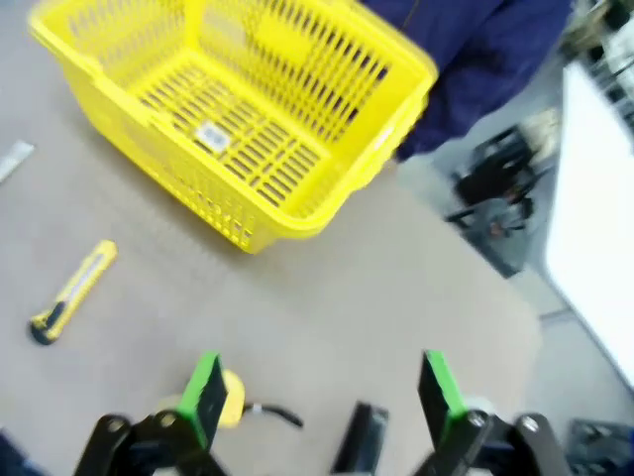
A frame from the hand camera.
So how far is the spot at pixel column 210, row 367 from the spot at pixel column 221, row 127 in inches? Just the number. 15.5
What's the length of the vector from the spot at pixel column 483, row 113 to the spot at pixel column 389, row 42 in inches? Just the number. 12.8
Please give distance of the spot at pixel column 79, row 329 from the spot at pixel column 128, row 411. Report lengths in inches. Just the number. 4.0
What's the camera depth reading for the spot at pixel column 79, row 329 in inches? Just the number. 12.7
Which is farther from the spot the photo was taken from, the spot at pixel column 221, row 127 or the spot at pixel column 483, row 113? spot at pixel column 483, row 113
which is nearer, the spot at pixel column 545, row 126 or the spot at pixel column 389, row 42 spot at pixel column 389, row 42
How much more distant than the spot at pixel column 210, row 367 is the spot at pixel column 128, row 411 in inches? Just the number. 7.7
